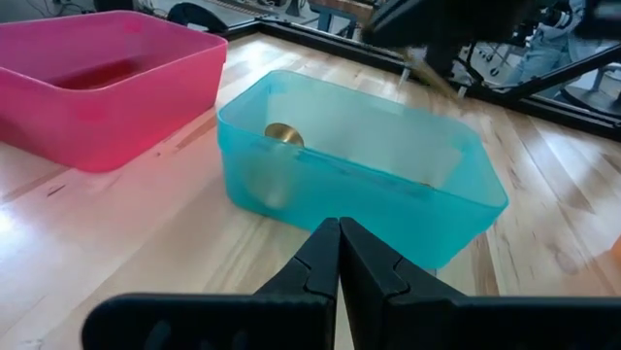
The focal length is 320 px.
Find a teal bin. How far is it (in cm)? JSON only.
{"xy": [432, 204], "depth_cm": 18.2}
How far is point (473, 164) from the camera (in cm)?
24.3
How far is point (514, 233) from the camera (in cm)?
27.4
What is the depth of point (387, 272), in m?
0.067
